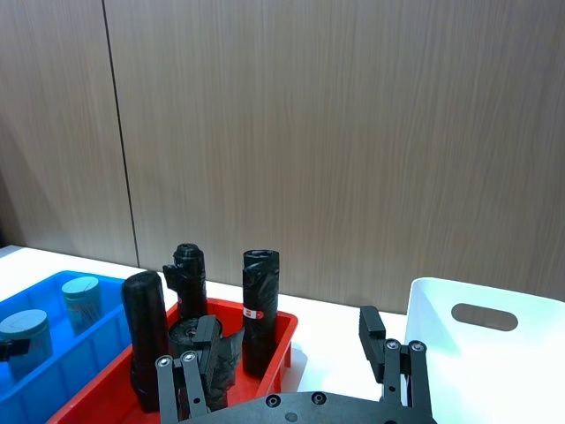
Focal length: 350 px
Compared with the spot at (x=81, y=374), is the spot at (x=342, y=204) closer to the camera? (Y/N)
N.
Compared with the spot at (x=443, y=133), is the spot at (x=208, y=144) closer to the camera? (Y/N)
N.
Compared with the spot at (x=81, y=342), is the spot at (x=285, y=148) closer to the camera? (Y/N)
N.
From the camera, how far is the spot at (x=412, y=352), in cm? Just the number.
13.2
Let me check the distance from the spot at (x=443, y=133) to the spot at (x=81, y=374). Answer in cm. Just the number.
57.8
